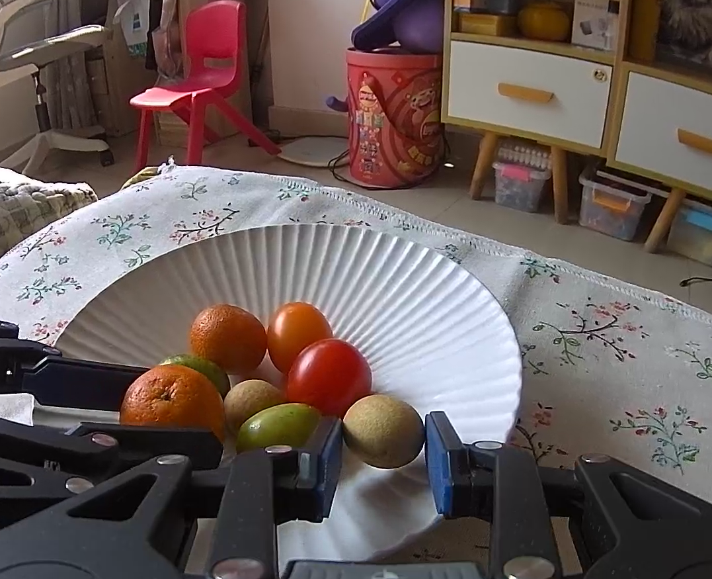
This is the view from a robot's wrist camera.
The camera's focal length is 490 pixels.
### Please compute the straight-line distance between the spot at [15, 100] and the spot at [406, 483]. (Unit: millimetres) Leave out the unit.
2067

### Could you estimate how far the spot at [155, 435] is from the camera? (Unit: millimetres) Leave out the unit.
134

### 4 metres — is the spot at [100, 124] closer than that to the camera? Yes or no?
yes

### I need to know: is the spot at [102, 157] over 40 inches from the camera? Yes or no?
yes

